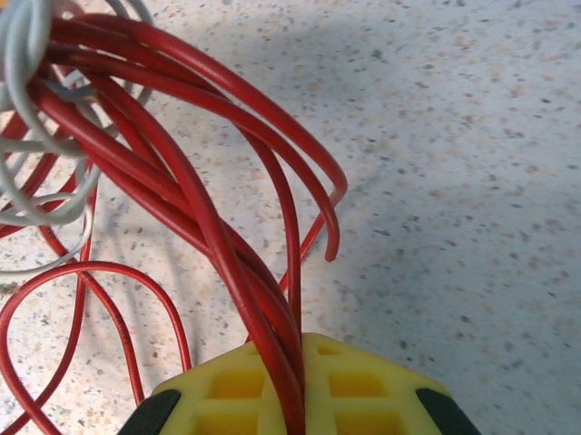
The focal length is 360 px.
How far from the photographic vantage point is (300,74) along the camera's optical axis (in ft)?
0.460

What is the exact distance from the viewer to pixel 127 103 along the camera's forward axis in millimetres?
62

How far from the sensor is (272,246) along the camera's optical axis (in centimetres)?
13.1

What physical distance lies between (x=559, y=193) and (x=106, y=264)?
160mm

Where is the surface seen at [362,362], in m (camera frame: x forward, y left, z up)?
(0.073, -0.015, -0.029)

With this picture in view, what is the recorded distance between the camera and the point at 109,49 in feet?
0.208

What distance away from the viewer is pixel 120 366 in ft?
0.449

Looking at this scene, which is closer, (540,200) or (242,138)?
(540,200)

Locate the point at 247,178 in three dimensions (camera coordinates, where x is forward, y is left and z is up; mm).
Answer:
(138, 17, 16)

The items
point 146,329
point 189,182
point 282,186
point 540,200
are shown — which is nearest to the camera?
point 189,182

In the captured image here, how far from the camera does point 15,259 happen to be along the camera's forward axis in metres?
0.157

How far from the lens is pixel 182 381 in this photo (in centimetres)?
6.6

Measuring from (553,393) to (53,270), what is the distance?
175 millimetres

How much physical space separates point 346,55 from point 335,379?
117 mm

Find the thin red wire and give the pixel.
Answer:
(231, 272)

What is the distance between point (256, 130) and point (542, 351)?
0.107m

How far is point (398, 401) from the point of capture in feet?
0.195

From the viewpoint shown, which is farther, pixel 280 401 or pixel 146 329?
pixel 146 329
